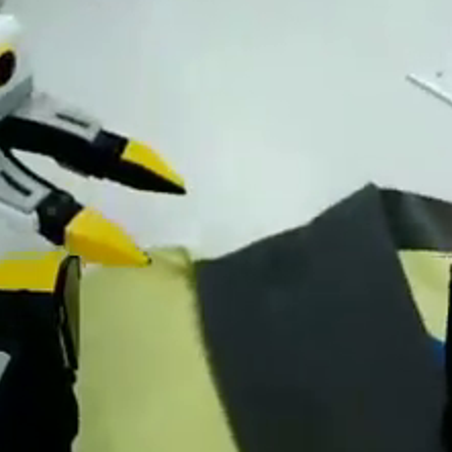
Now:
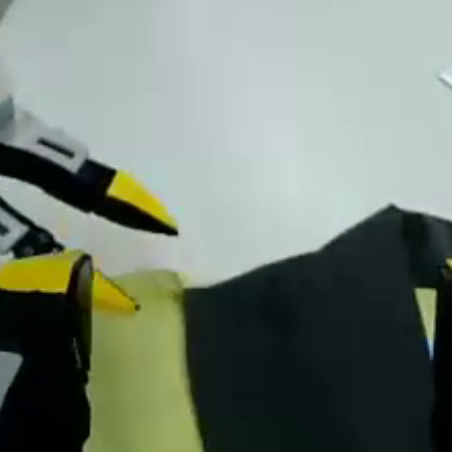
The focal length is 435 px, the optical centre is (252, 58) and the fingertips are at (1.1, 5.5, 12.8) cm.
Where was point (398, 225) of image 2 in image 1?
[378, 201]
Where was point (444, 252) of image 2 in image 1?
[420, 221]
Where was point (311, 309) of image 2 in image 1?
[309, 279]
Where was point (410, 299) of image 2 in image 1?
[395, 267]
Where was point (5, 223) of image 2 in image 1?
[28, 186]
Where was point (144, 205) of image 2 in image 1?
[155, 168]
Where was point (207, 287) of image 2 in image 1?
[213, 259]
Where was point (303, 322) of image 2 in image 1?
[303, 290]
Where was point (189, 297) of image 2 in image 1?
[198, 268]
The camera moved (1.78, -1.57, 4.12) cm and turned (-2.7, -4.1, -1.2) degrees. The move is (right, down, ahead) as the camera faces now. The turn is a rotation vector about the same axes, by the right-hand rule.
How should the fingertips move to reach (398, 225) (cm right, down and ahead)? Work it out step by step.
Match in image 1: (378, 201)
Lens distortion: too large to triangulate
Depth by eye ≈ 26.0 cm
Right of the camera ≈ 9.6 cm
Down from the camera ≈ 11.0 cm
From the fingertips = (right, down, depth) - fingertips = (9.6, 11.0, 26.0) - (1.1, 5.5, 12.8) = (8.5, 5.5, 13.2) cm
Would closing now pinch that exact spot? no
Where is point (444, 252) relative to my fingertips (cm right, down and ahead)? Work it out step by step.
Match in image 1: (420, 221)
Lens distortion: too large to triangulate
Depth by eye ≈ 23.1 cm
Right of the camera ≈ 11.9 cm
Down from the camera ≈ 12.0 cm
From the fingertips = (right, down, depth) - fingertips = (11.9, 12.0, 23.1) - (1.1, 5.5, 12.8) = (10.8, 6.5, 10.3) cm
Would closing now pinch that exact spot? no
